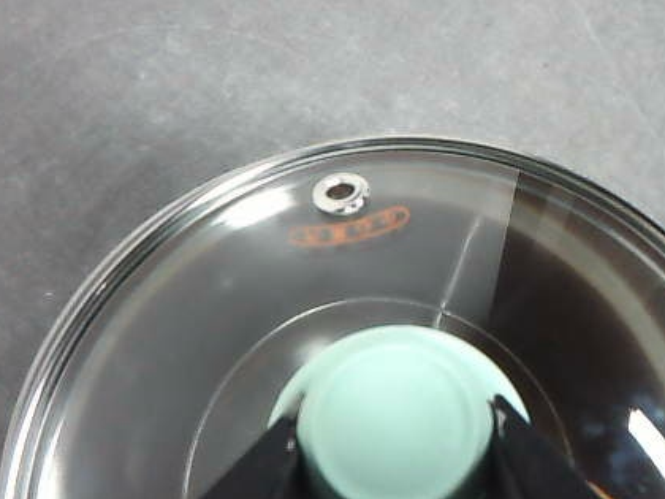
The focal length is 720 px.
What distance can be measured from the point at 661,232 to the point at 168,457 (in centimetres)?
12.8

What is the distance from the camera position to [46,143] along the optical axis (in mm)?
350

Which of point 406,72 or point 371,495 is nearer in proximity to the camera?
point 371,495

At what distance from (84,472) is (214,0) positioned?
28.0 cm

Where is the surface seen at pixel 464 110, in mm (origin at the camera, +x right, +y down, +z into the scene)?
(65, -69, 349)

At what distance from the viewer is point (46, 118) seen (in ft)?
1.167

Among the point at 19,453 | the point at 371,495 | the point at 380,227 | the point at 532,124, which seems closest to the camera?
the point at 371,495

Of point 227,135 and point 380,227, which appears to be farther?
point 227,135

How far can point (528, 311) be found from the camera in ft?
0.568

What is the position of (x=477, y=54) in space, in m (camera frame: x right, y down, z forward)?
(0.074, -0.099, 0.361)

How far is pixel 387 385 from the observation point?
0.367ft

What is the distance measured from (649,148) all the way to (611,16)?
7.9 cm

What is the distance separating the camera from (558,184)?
0.561 ft

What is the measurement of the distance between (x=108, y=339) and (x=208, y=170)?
7.20 inches

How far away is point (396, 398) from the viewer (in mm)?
111

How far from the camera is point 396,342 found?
0.115 metres

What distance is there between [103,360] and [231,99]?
0.213 metres

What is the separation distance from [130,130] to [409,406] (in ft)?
0.904

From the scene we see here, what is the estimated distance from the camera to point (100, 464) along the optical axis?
0.542 feet

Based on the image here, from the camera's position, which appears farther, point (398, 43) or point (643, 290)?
point (398, 43)

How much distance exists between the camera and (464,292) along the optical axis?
7.06 inches

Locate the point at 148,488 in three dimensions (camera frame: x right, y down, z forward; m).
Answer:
(-0.042, 0.055, 0.171)

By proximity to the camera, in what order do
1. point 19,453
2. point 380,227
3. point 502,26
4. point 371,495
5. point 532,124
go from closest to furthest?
point 371,495
point 19,453
point 380,227
point 532,124
point 502,26
